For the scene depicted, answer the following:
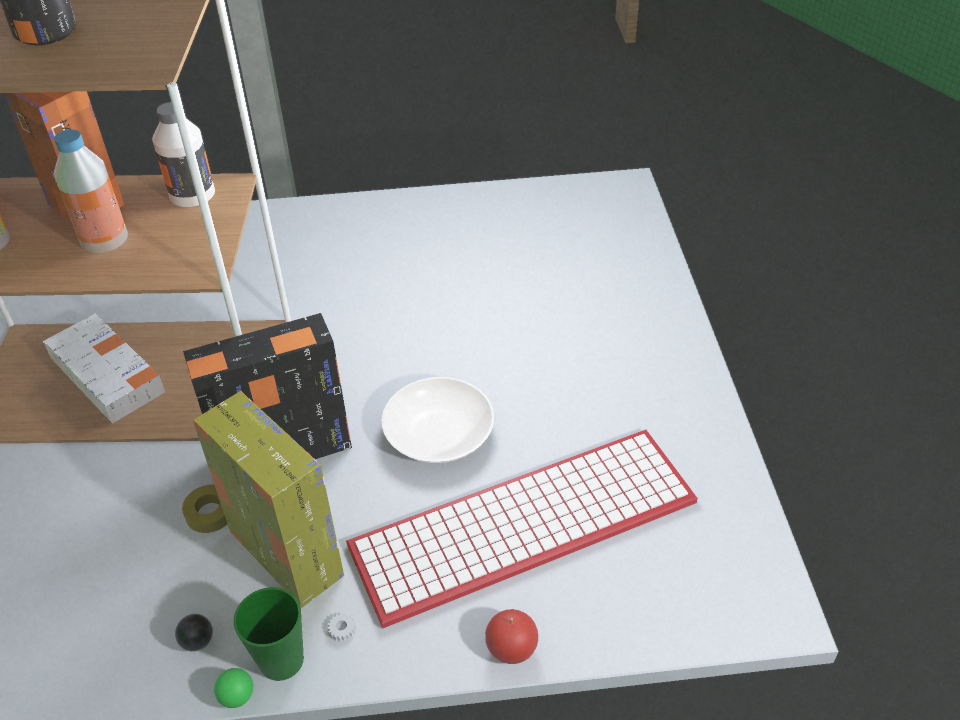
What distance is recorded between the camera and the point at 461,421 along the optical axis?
1.43 m

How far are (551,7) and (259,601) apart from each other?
302.6 cm

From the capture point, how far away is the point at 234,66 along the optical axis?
4.179ft

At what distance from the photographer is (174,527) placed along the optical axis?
1.32 meters

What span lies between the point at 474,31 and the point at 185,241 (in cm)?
253.0

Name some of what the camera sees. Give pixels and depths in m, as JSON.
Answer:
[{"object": "keyboard", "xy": [516, 526], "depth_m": 1.289}, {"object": "ball", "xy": [233, 687], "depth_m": 1.119}]

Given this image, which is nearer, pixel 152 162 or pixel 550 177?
pixel 550 177

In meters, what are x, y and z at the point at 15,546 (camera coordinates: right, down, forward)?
(-0.592, 0.238, 1.305)

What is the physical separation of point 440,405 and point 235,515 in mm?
341

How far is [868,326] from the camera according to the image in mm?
2494

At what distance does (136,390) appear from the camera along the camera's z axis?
144.1 centimetres

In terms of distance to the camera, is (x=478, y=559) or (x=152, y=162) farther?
(x=152, y=162)

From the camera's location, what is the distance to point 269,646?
3.582 ft

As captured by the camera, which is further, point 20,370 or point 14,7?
point 20,370

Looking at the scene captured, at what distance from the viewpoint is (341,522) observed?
1.32 m

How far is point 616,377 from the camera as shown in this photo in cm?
149.0

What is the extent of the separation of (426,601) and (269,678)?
0.20m

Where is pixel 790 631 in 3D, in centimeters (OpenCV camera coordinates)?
(36.3, 31.7, 119.6)
